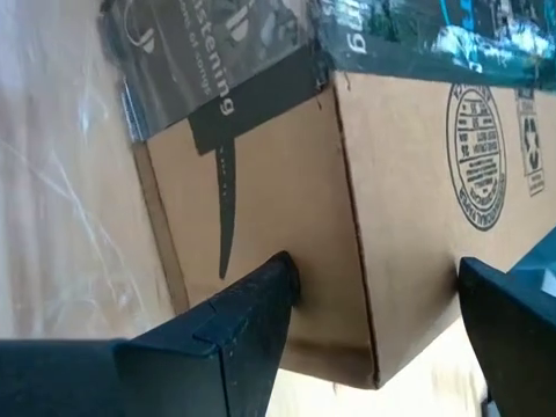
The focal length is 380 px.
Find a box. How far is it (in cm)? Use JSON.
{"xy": [385, 173], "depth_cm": 9.2}
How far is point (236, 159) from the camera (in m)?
0.103
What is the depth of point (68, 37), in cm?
11.8
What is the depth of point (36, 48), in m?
0.111
